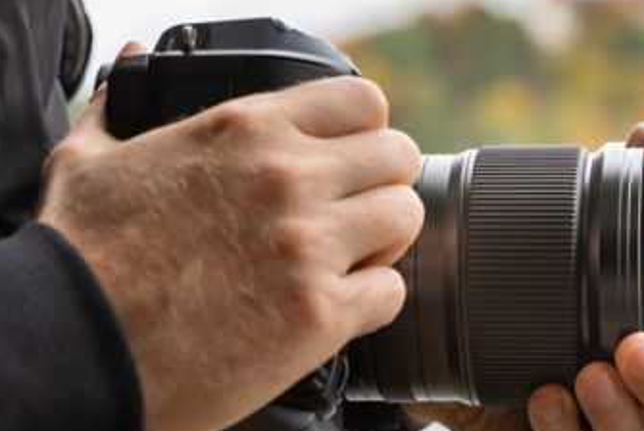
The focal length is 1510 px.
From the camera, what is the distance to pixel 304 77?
535 mm

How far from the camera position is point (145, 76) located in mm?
539

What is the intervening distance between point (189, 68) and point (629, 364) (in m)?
0.25

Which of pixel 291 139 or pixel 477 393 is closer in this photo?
pixel 291 139

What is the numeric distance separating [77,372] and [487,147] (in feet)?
1.10

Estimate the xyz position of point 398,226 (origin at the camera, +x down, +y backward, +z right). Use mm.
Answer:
(4, -500, 25)

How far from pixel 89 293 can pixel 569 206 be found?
307 millimetres

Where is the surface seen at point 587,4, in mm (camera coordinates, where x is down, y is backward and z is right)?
(-408, -2944, 515)

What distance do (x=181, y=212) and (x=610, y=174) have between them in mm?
290

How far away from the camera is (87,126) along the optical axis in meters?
0.54

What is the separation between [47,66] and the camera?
62 cm

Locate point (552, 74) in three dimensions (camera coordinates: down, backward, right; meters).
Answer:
(-0.24, -2.61, 0.40)

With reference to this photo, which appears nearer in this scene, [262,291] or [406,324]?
[262,291]

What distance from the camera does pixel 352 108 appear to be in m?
0.50

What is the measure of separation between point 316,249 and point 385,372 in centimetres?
24

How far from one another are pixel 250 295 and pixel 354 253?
0.04 m

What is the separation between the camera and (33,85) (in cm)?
54

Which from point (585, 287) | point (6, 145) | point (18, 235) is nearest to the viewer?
point (18, 235)

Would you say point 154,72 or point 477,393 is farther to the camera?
point 477,393

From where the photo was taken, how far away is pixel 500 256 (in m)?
0.68

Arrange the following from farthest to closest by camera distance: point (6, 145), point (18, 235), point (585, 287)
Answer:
point (585, 287) > point (6, 145) > point (18, 235)

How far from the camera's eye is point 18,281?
0.42 m

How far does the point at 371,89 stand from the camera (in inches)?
19.8
